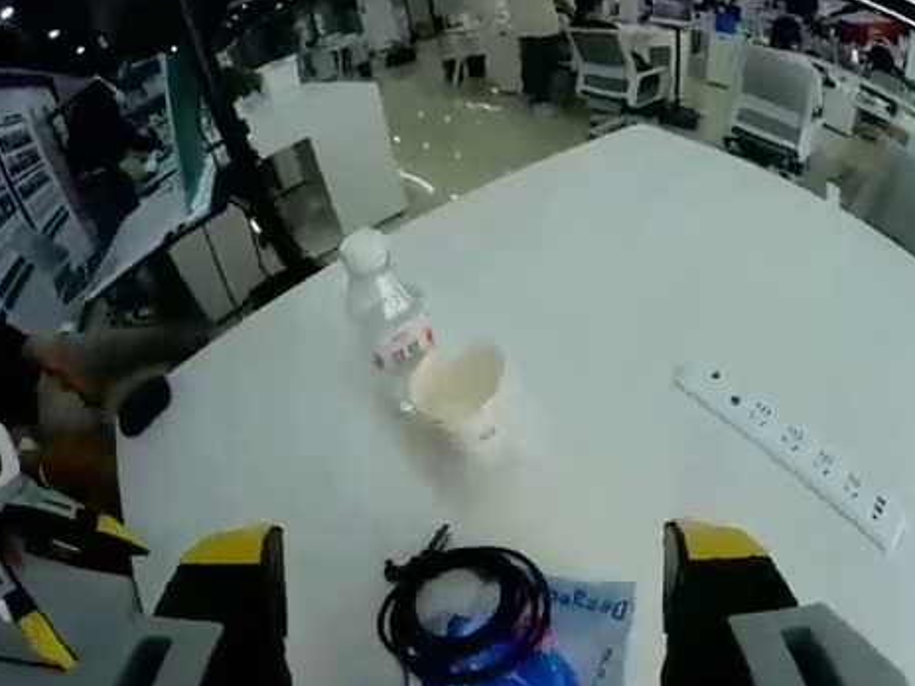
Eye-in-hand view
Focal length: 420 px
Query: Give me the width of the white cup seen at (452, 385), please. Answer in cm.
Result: 6cm
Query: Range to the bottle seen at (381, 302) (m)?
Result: 0.29m
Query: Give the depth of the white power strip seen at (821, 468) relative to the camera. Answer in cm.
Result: 27cm
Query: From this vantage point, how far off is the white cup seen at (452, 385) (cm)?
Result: 30cm
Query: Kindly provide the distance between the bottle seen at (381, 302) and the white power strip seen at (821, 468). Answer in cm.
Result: 41cm
